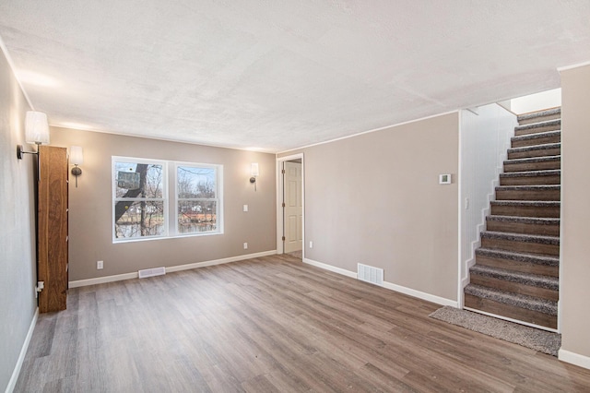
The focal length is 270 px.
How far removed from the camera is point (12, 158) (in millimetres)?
2199

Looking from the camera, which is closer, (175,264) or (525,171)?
(525,171)

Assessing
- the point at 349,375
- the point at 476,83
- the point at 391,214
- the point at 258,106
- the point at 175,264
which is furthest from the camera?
the point at 175,264

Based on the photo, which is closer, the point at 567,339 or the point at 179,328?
the point at 567,339

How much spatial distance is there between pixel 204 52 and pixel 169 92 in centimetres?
98

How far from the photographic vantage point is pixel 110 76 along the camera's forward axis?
234 cm

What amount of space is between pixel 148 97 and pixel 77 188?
2.41 meters

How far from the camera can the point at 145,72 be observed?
2.27 metres

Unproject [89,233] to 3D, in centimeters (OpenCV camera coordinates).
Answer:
(-317, 58, 423)

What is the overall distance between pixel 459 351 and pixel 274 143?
416 cm

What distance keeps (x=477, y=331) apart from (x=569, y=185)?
1591 mm

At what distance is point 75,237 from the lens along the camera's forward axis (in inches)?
162

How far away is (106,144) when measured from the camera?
4379mm

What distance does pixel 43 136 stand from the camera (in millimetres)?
2648

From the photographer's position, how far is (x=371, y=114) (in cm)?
351

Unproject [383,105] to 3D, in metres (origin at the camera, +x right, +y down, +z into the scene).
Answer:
(1.02, -1.05, 3.15)

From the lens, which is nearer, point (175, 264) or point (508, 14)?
point (508, 14)

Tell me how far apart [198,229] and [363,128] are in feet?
11.9

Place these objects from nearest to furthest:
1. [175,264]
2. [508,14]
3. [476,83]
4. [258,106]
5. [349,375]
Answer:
[508,14] < [349,375] < [476,83] < [258,106] < [175,264]

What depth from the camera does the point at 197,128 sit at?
13.5 feet

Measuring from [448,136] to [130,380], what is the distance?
4.05 metres

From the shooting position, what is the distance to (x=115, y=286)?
418 cm

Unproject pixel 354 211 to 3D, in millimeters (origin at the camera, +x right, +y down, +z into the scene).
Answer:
(1002, 256, 4605)
